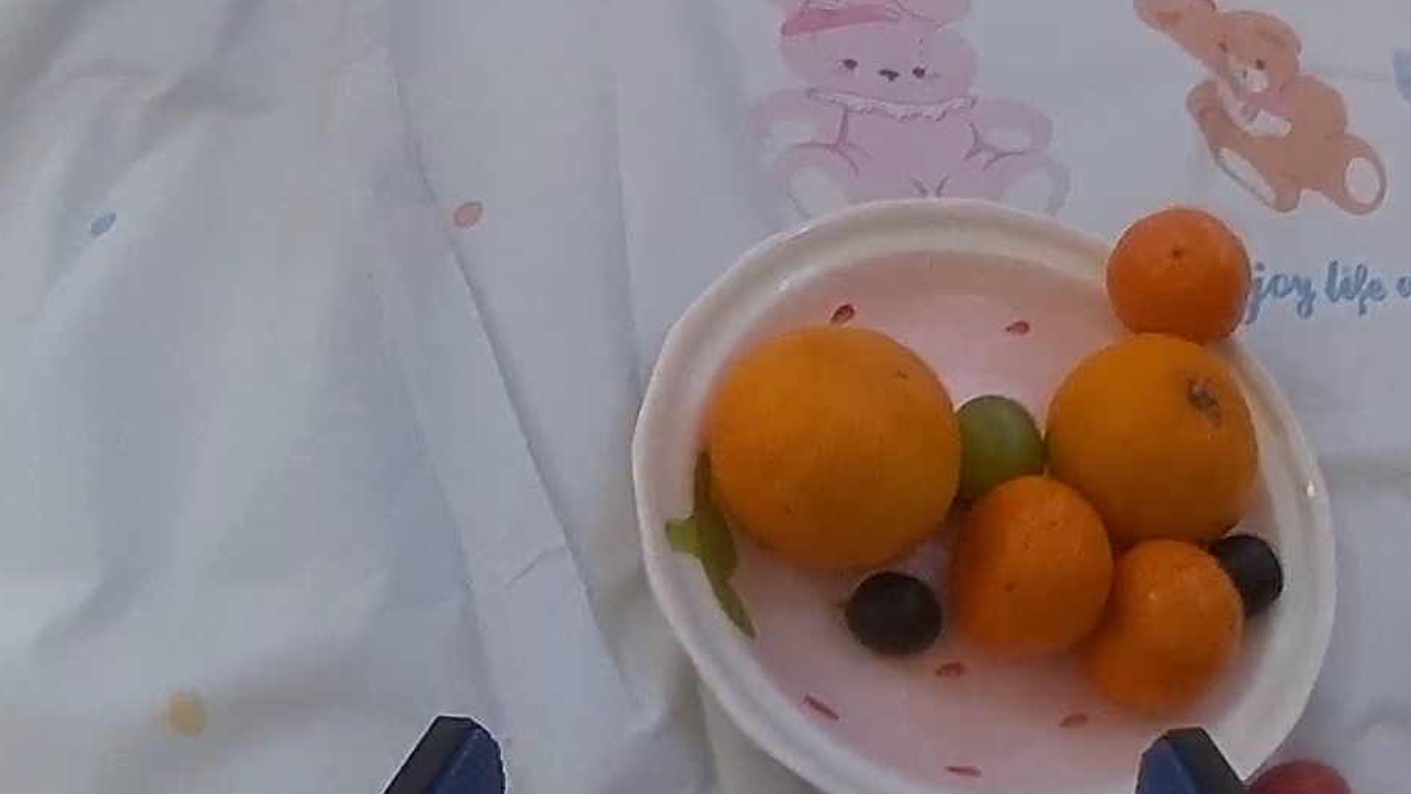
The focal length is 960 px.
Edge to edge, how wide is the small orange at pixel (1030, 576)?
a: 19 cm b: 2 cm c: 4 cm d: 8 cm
c
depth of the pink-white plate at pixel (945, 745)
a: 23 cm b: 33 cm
a
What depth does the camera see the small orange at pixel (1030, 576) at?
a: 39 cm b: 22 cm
b
